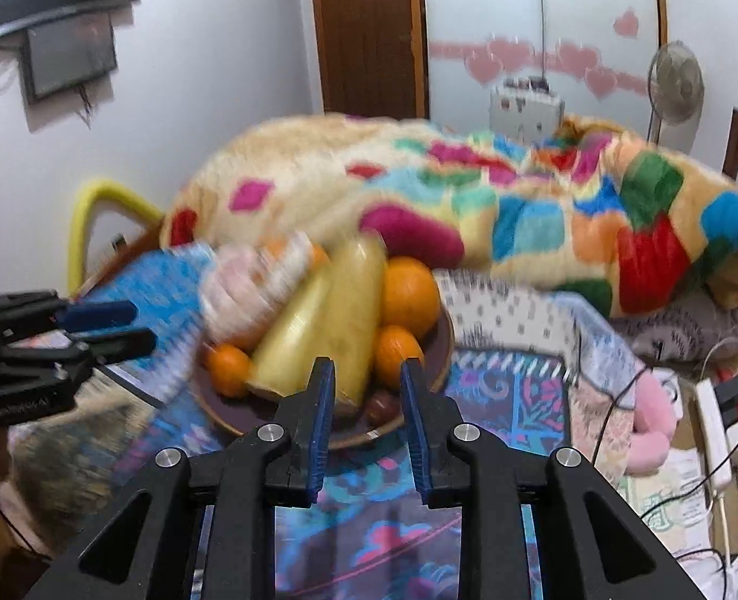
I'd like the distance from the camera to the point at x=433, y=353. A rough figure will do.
23 centimeters

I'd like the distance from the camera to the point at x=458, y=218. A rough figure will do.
50 centimeters

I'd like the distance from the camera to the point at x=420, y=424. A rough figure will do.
8 centimeters

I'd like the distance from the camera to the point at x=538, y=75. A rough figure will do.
141 centimeters

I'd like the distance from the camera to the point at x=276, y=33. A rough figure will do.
177 centimeters

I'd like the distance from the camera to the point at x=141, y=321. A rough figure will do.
30 centimeters

